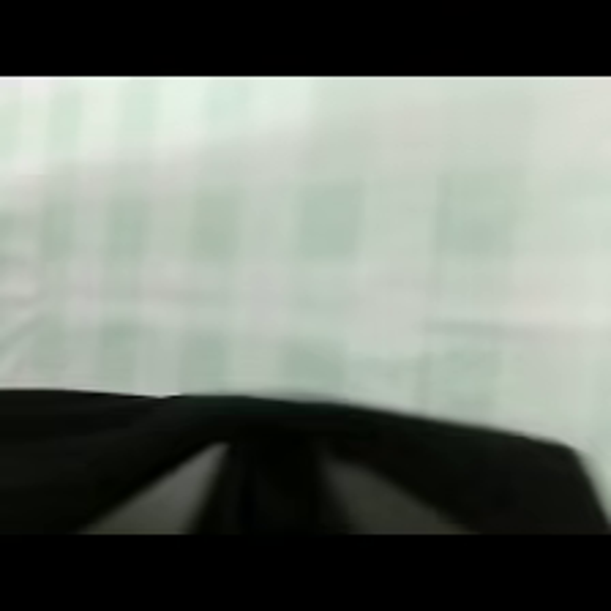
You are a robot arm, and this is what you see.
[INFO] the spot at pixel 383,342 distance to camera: 311 millimeters
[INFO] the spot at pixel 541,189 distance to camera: 269 millimeters
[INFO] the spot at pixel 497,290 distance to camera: 279 millimeters
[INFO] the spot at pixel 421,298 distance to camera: 300 millimeters
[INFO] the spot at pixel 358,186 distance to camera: 320 millimeters
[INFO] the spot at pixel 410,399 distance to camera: 303 millimeters
